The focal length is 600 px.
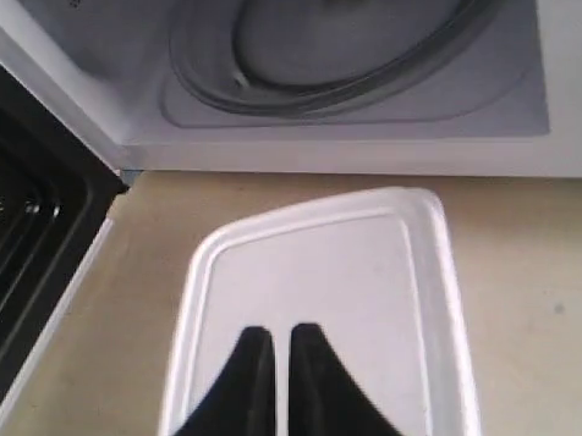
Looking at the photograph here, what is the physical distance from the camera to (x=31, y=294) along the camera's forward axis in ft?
1.292

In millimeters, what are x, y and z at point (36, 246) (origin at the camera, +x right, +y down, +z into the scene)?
(-168, 18, 395)

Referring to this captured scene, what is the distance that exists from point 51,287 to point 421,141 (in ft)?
0.857

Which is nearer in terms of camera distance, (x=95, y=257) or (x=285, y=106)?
(x=285, y=106)

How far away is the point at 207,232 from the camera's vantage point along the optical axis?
421 mm

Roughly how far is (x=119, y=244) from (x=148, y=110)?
0.103 metres

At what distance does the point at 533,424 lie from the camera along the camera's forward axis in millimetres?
274

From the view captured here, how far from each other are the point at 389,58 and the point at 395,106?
0.039 m

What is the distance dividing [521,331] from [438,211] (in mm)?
74

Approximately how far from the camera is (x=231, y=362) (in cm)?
10.1

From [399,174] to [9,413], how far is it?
29.5 cm

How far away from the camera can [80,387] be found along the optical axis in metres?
0.389

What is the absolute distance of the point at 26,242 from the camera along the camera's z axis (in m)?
0.394

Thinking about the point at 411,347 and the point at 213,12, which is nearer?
the point at 411,347

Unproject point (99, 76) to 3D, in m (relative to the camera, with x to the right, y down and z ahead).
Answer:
(-0.134, -0.099, 0.419)

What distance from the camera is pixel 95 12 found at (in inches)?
17.06

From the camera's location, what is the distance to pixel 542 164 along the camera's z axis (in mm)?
306

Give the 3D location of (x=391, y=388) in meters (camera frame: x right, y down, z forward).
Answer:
(0.040, 0.069, 0.245)

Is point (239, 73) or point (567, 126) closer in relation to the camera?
point (567, 126)

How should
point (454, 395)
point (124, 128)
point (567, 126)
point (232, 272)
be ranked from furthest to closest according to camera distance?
point (124, 128) > point (232, 272) > point (567, 126) > point (454, 395)

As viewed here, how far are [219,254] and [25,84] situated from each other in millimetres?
174

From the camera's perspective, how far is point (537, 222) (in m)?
0.326

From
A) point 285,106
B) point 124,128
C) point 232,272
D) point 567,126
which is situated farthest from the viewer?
point 124,128
